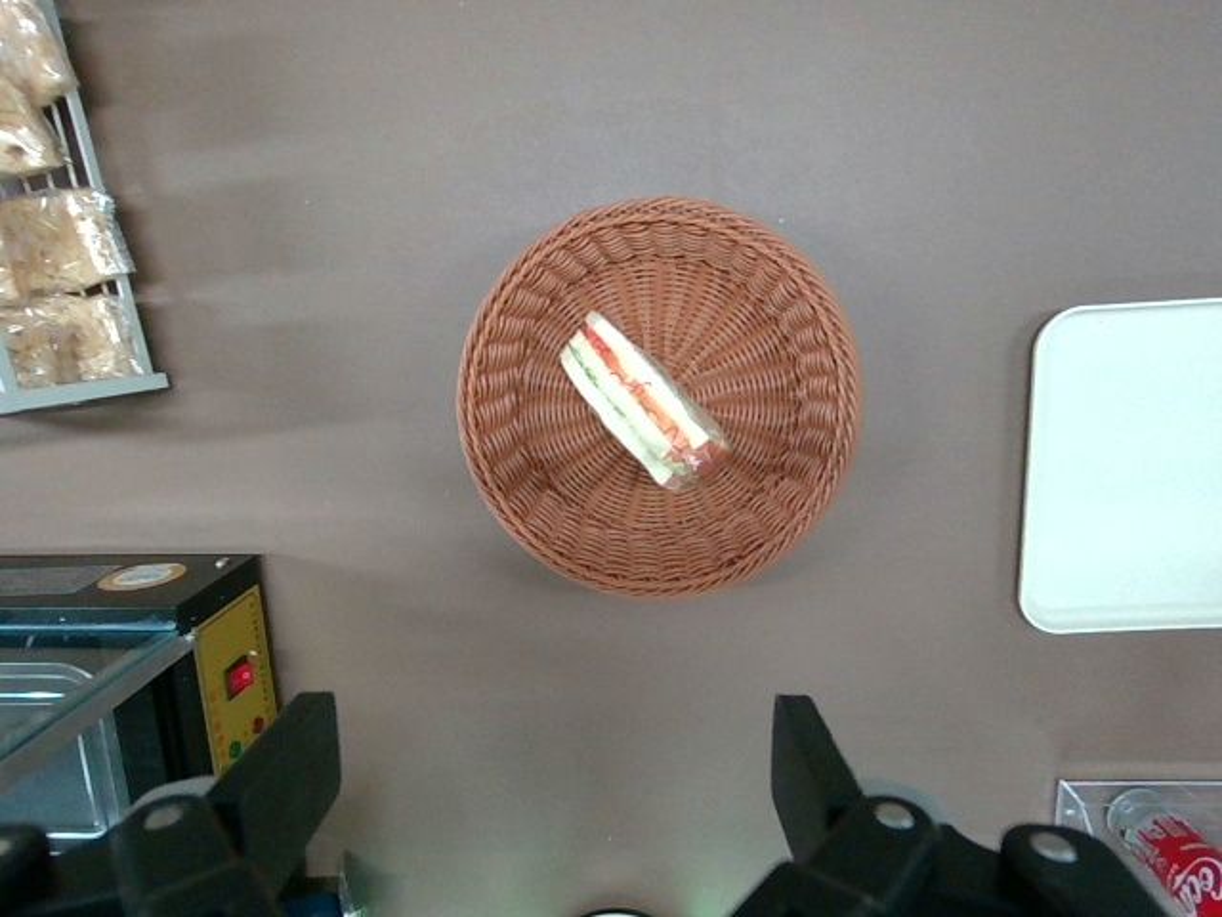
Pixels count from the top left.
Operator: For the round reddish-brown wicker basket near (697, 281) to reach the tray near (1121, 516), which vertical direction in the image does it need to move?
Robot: down
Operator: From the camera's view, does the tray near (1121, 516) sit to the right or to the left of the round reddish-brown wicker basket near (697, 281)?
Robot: right
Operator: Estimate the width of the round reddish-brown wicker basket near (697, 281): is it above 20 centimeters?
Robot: Yes
